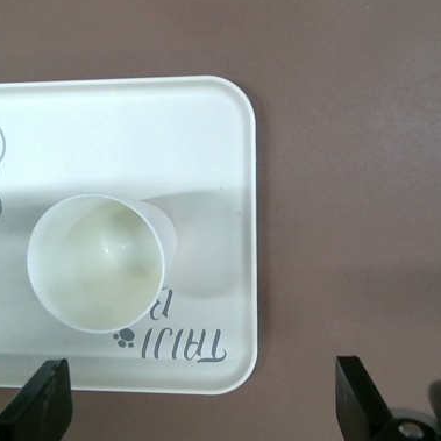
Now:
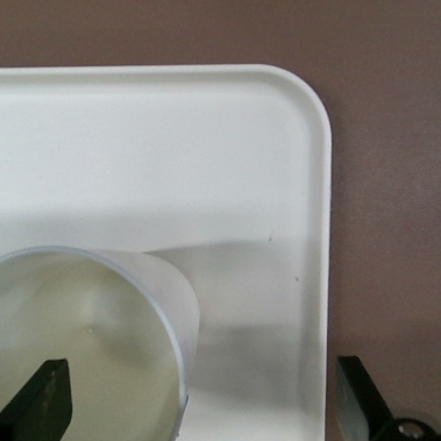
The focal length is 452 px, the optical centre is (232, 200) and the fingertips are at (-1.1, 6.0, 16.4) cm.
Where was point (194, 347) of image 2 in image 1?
[174, 259]
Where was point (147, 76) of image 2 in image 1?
[134, 85]
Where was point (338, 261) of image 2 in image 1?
[264, 201]
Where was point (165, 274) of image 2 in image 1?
[155, 213]
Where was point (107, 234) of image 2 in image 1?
[115, 189]
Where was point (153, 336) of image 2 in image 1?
[149, 253]
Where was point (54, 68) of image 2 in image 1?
[72, 81]
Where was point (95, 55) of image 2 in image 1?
[99, 70]
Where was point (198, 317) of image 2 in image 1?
[176, 240]
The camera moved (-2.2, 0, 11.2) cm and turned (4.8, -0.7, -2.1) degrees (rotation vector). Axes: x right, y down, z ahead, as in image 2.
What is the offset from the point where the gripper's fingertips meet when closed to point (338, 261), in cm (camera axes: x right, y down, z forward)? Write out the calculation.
In image 1: (264, 201)
Lens distortion: small
With the camera's turn undone = (264, 201) rotated by (-4.8, 0.7, 2.1) degrees = (269, 240)
Parallax in x = 269 − 338 = -69 px
Pixels from centre = 269 − 232 = 37 px
Depth = (focal length × move right − pixels from centre × move ahead) ÷ parallax = (452 × (-2.2) − 37 × 11.2) ÷ (-69) = (-994.4 − 414.4) ÷ (-69) = -1408.8 ÷ (-69) = 20.4 cm
Right of the camera = (x − centre x) × depth ÷ focal length = (338 − 232) × 20.4 ÷ 452 = 4.8 cm
Down from the camera = (y − centre y) × depth ÷ focal length = (261 − 200) × 20.4 ÷ 452 = 2.8 cm
From the fingertips = (right, down, depth) − fingertips = (4.8, 2.8, 20.4) − (-1.1, 6.0, 16.4) = (5.9, -3.2, 4.0) cm
Between the fingers? no
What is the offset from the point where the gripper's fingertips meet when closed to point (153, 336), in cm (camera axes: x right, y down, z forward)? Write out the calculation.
In image 1: (149, 253)
Lens distortion: small
With the camera's turn undone = (149, 253) rotated by (-4.8, 0.7, 2.1) degrees = (151, 289)
Parallax in y = 289 − 336 = -47 px
Pixels from centre = 289 − 200 = 89 px
Depth = (focal length × move down − pixels from centre × move ahead) ÷ parallax = (452 × 0 − 89 × 11.2) ÷ (-47) = (0 − 996.8) ÷ (-47) = -996.8 ÷ (-47) = 21.2 cm
Right of the camera = (x − centre x) × depth ÷ focal length = (153 − 232) × 21.2 ÷ 452 = -3.7 cm
Down from the camera = (y − centre y) × depth ÷ focal length = (336 − 200) × 21.2 ÷ 452 = 6.4 cm
From the fingertips = (right, down, depth) − fingertips = (-3.7, 6.4, 21.2) − (-1.1, 6.0, 16.4) = (-2.6, 0.4, 4.8) cm
Between the fingers? no
